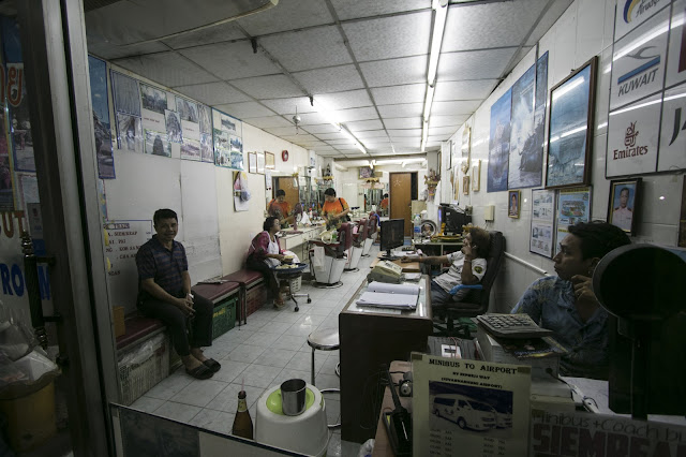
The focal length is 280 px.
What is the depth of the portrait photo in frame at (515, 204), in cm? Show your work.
Opposite edges: (514, 189), (514, 218)
True span parallel to the image plane ≈ 32.1 cm
Span in the image = 218 − 189 = 29 px
Distance = focal length × true span / span in the image = 280 × 32.1 / 29 = 309.9 cm
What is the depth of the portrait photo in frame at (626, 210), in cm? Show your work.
Opposite edges: (634, 178), (628, 234)
True span parallel to the image plane ≈ 30.7 cm
Span in the image = √((634 − 628)² + (234 − 178)²) = 56 px
Distance = focal length × true span / span in the image = 280 × 30.7 / 56 = 153.5 cm
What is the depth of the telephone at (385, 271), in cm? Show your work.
Opposite edges: (367, 275), (403, 277)
True span parallel to the image plane ≈ 30.6 cm
Span in the image = √((403 − 367)² + (277 − 275)²) = 36 px
Distance = focal length × true span / span in the image = 280 × 30.6 / 36 = 238.0 cm
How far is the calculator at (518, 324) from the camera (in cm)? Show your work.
Opposite edges: (484, 329), (551, 330)
True span parallel to the image plane ≈ 23.7 cm
Span in the image = √((551 − 484)² + (330 − 329)²) = 67 px
Distance = focal length × true span / span in the image = 280 × 23.7 / 67 = 99.0 cm
